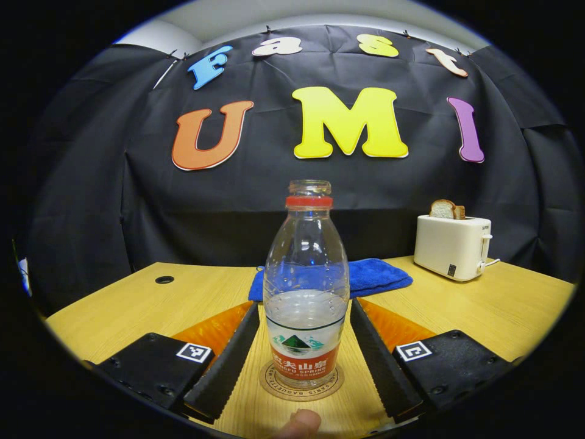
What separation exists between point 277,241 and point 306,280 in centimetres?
3.2

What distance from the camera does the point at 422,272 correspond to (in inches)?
15.18

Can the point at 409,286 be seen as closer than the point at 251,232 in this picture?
Yes

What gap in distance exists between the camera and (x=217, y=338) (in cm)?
9.2

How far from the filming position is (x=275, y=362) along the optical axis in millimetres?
120

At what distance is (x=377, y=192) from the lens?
1.560ft

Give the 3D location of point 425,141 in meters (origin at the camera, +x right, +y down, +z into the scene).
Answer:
(0.407, -0.282, 0.448)

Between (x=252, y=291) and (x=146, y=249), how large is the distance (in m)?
0.51

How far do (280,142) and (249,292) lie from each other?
0.43m

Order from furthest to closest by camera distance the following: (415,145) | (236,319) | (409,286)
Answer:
(415,145), (409,286), (236,319)

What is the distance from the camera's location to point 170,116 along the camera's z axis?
0.53m

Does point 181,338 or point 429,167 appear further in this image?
point 429,167

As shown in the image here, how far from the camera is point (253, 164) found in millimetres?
504

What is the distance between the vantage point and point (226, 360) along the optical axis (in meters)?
0.07

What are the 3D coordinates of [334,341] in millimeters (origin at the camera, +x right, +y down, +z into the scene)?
(27, 98, 108)

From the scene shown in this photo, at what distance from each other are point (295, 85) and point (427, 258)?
70.8 centimetres

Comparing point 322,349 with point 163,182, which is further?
point 163,182

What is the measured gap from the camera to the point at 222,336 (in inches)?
3.76

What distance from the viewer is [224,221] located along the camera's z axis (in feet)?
1.70

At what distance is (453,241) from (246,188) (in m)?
0.54

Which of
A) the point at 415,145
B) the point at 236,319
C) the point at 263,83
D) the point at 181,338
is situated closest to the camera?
the point at 181,338

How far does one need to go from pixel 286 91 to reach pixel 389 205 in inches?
20.23

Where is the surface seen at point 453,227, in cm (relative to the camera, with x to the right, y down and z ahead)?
(35.2, 1.9, 31.6)
